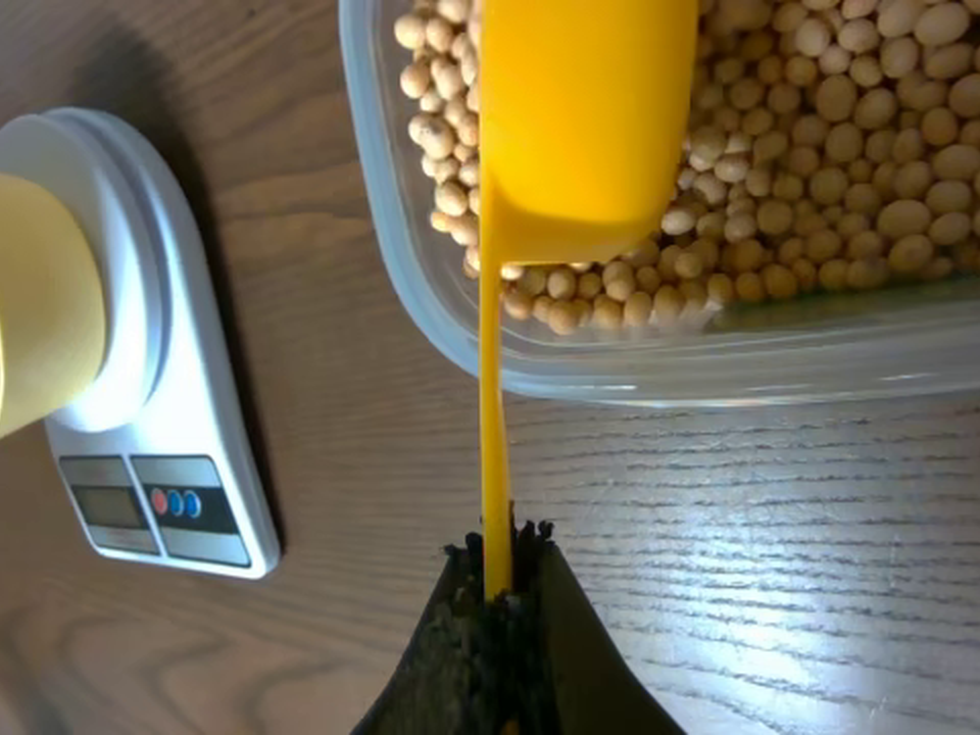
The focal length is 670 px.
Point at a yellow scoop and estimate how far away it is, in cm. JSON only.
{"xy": [586, 60], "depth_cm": 10.1}
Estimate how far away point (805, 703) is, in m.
0.189
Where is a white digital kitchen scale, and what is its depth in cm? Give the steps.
Location: (148, 435)
Edge pixels: (65, 108), (182, 567)
Apparent span = sqrt((182 - 65)^2 + (567 - 108)^2) = 474 px
Real span: about 21.5 cm
Depth = focal length * real span / apparent span = 670 * 21.5 / 474 = 30.4 cm
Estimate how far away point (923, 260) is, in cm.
11.4
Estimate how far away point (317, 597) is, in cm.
29.6
